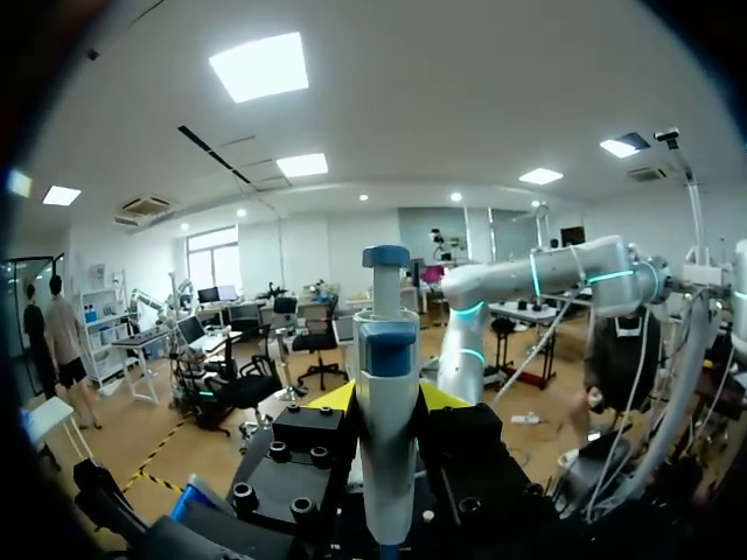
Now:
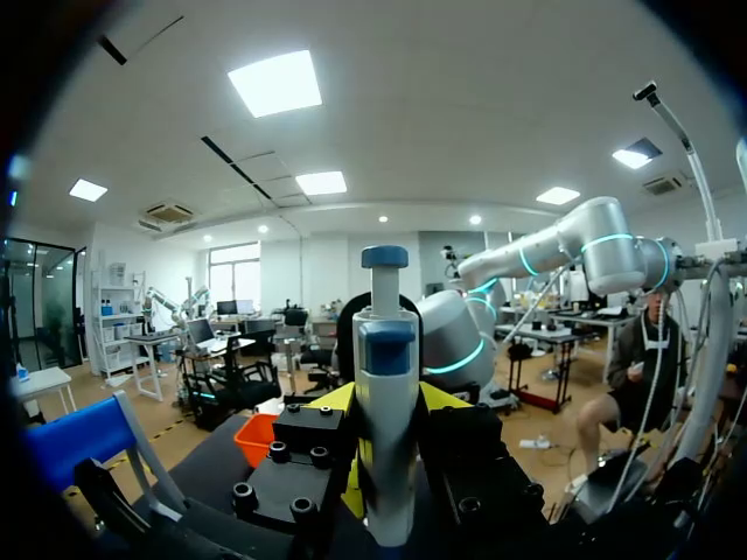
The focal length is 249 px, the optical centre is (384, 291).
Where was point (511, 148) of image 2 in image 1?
[499, 132]
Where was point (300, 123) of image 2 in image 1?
[284, 106]
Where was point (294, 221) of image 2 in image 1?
[273, 203]
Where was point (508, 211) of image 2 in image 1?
[490, 189]
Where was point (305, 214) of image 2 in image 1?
[284, 196]
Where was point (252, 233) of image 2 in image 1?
[230, 218]
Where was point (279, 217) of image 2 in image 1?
[258, 200]
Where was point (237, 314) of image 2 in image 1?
[219, 301]
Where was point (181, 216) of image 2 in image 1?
[157, 207]
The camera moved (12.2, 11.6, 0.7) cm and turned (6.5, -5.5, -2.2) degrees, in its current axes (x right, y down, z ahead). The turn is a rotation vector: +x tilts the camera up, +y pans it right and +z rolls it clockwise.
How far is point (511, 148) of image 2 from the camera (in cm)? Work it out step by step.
In image 1: (499, 132)
Lens distortion: too large to triangulate
Estimated depth: about 214.1 cm
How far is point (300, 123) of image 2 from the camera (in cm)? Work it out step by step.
In image 1: (284, 106)
Lens distortion: too large to triangulate
Estimated depth: about 169.2 cm
